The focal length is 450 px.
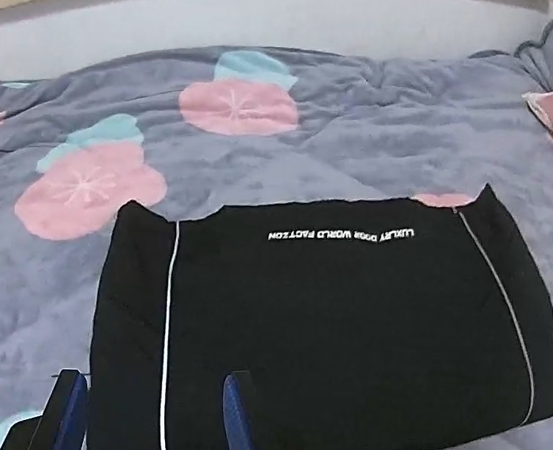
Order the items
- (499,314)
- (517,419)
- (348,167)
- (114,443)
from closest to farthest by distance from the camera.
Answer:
(114,443), (517,419), (499,314), (348,167)

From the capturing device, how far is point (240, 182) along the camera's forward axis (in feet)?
2.266

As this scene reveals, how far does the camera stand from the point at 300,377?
423mm

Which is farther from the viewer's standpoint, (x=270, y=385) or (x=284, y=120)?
(x=284, y=120)

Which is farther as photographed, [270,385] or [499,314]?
[499,314]

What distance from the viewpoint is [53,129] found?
2.540 feet

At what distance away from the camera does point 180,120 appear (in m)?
0.794

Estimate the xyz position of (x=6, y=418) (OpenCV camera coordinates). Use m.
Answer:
(-0.284, 0.212, 0.394)

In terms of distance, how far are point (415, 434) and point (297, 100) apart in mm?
627

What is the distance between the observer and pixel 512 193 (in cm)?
70.3

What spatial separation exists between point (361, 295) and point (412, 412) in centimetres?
13.5

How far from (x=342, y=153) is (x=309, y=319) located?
0.377m

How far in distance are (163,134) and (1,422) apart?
1.769ft

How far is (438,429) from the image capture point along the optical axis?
41.3 cm

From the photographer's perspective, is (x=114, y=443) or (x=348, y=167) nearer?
(x=114, y=443)

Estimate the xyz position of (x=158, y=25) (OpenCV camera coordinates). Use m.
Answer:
(-0.223, -0.420, 0.858)

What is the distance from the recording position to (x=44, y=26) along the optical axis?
0.801 m

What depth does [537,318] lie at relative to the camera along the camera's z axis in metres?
0.467

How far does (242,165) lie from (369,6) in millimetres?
496

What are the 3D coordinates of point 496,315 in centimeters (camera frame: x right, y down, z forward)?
(26.1, 9.5, 47.4)

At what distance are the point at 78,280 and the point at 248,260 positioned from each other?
0.234 meters

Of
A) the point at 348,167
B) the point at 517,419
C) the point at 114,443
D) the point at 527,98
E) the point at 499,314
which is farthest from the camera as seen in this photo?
the point at 527,98

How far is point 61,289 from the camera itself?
53.3 centimetres
